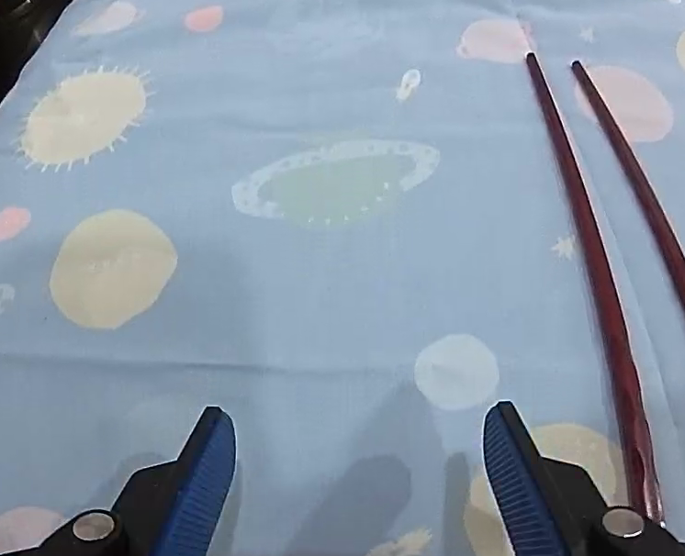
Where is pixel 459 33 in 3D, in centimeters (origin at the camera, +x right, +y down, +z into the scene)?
(5.5, -11.5, 24.5)

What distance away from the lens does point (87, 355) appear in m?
0.168

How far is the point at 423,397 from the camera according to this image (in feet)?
0.512

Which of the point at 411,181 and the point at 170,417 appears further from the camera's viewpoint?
the point at 411,181

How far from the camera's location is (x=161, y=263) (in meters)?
0.184

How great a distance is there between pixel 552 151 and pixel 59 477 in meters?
0.206

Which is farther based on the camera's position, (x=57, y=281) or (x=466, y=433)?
(x=57, y=281)

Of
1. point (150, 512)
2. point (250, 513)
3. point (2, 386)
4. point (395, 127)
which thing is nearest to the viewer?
point (150, 512)

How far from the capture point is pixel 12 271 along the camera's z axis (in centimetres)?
18.6

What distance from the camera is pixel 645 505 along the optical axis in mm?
131

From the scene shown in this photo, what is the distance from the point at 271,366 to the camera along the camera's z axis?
16.4cm

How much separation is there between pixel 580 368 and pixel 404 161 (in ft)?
0.316

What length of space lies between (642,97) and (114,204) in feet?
0.744

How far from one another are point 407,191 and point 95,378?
12.2 centimetres

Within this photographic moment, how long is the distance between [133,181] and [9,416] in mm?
99

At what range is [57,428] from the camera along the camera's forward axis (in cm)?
15.4

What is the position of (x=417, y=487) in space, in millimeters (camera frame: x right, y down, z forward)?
(20, 56, 143)

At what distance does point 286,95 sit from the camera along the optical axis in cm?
22.5

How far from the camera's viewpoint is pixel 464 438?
0.149 metres

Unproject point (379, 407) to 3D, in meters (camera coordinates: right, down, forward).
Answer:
(0.010, 0.036, 0.155)

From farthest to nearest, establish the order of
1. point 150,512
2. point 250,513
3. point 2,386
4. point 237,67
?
point 237,67 → point 2,386 → point 250,513 → point 150,512

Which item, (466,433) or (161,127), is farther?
(161,127)

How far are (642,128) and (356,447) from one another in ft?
0.570
